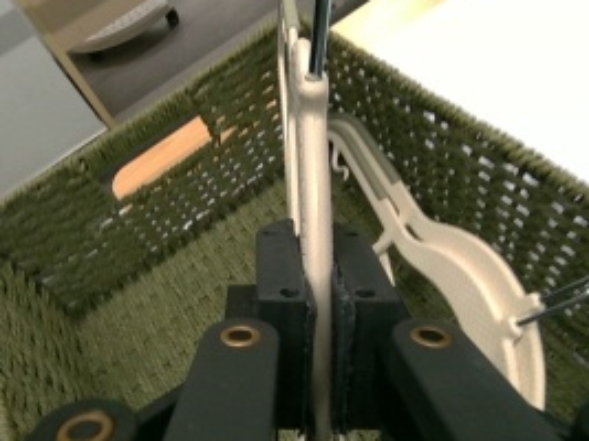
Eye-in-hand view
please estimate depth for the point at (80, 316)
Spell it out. three hundred fifty-seven millimetres
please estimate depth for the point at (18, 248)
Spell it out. three hundred two millimetres
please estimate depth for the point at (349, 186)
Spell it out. three hundred seventy-three millimetres
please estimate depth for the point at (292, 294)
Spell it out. eighty millimetres
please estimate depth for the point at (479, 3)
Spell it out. four hundred seventy-five millimetres
